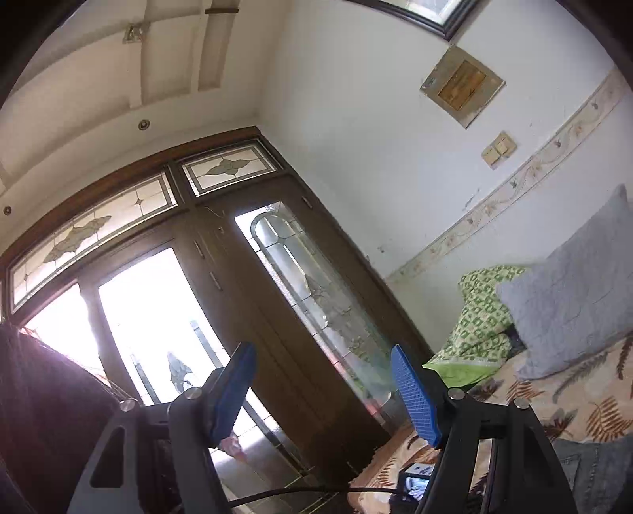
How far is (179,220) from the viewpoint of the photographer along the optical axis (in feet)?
4.09

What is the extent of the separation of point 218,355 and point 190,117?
1819 millimetres

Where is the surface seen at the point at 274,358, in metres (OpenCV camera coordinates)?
(-0.226, 0.390, 1.134)

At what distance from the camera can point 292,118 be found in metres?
1.56

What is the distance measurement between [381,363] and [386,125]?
1336 millimetres

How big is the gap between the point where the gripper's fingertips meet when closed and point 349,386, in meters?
1.20

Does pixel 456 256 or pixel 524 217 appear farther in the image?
pixel 456 256

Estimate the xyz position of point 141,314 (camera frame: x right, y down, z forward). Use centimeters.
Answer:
(-92.8, 18.3, 99.6)

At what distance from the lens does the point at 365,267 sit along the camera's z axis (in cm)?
154.8

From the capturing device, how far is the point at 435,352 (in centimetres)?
147.9

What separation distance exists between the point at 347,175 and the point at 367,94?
0.55 meters

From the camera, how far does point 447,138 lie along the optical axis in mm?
878

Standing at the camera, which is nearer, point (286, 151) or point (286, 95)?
point (286, 95)

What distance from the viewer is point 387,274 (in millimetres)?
1562

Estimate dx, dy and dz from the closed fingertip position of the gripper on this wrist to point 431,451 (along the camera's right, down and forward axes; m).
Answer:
(0.362, 0.533, 0.462)

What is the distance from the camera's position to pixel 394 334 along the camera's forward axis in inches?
55.96

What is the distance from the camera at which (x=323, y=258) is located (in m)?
1.48

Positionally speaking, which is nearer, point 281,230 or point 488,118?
point 488,118

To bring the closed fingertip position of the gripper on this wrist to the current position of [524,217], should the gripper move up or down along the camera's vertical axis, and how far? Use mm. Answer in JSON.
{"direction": "up", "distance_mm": 300}

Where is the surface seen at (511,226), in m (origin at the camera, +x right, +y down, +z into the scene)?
(0.849, -0.232, 0.823)

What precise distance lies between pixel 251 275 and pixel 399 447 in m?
1.08

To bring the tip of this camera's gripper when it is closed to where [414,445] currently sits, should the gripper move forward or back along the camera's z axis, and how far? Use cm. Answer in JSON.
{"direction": "forward", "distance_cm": 54.9}

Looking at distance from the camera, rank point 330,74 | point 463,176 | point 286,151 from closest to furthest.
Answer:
1. point 463,176
2. point 330,74
3. point 286,151

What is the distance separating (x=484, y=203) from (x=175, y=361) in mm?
1635

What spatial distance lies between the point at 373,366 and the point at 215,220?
4.147 feet

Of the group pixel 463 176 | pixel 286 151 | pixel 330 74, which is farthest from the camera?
pixel 286 151

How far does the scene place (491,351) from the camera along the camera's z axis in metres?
0.74
